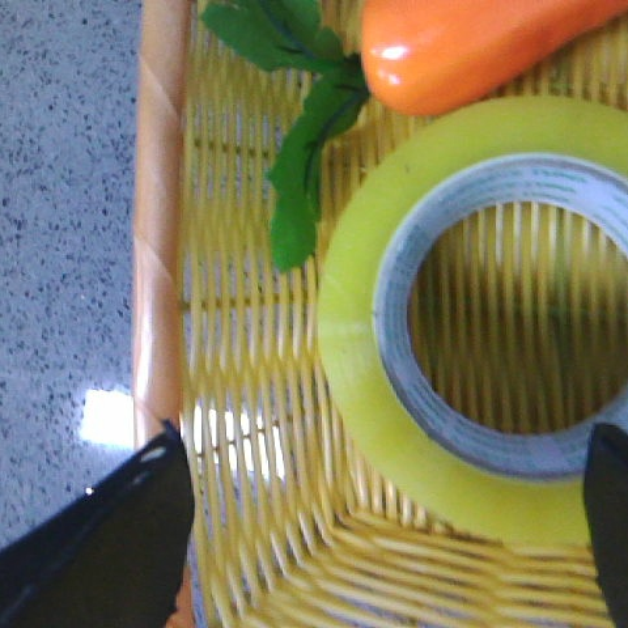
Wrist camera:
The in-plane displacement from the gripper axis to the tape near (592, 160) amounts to 55 mm right and 47 mm up.
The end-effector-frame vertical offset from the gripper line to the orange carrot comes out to 72 mm up.
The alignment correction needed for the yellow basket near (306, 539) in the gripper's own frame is 23 mm left and 70 mm down.
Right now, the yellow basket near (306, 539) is 97 mm from the gripper tips.
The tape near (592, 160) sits 99 mm from the gripper's fingertips.
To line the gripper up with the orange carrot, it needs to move 17 mm right.
